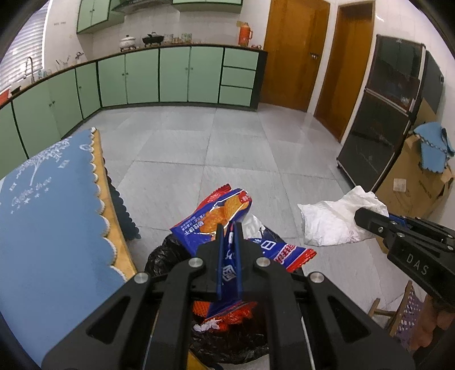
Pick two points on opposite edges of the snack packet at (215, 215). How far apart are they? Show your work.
Physical size: about 6.8 cm
Opposite edges: (182, 244), (245, 190)
Size in pixels = sqrt((245 - 182)^2 + (244 - 190)^2) = 83 px
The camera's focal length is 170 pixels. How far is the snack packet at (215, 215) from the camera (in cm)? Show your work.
Distance = focal length * physical size / size in pixels = 170 * 6.8 / 83 = 13.9 cm
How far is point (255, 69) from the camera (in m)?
1.618
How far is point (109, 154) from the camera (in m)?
1.084
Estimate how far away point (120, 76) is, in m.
1.554
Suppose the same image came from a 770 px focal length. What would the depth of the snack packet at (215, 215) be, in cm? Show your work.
Distance = focal length * physical size / size in pixels = 770 * 6.8 / 83 = 63.1 cm
